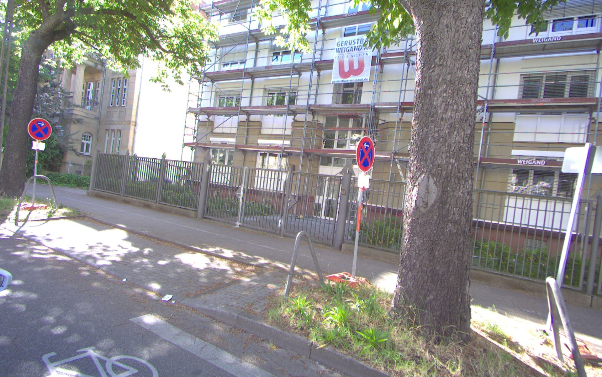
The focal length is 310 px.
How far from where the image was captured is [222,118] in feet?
62.7

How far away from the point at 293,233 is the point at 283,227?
4.11ft

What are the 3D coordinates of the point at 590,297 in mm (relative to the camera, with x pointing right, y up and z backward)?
(5471, -1828, -5867)

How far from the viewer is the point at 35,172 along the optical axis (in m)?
18.6

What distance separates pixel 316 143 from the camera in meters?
16.0

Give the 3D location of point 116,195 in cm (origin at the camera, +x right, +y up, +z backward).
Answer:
(-852, 7, -1421)

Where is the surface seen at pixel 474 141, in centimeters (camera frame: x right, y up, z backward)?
(178, 55, -320)

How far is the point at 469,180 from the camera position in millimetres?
3172

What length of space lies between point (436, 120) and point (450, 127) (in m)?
0.15

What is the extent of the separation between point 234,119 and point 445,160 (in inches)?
666

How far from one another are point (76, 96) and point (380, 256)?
27.2 m

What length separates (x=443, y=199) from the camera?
125 inches

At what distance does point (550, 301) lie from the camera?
231 inches

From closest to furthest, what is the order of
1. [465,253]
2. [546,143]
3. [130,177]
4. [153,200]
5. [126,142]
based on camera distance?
1. [465,253]
2. [546,143]
3. [130,177]
4. [153,200]
5. [126,142]

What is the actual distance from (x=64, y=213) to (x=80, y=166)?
19.6m

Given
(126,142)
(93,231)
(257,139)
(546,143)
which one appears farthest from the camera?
(126,142)

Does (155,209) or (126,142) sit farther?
(126,142)

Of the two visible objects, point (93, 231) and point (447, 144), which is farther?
point (93, 231)

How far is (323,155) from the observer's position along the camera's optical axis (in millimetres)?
14804

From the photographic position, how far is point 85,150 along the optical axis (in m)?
25.3

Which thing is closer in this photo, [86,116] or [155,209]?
[155,209]

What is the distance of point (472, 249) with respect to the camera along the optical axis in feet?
10.7

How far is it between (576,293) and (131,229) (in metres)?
9.99
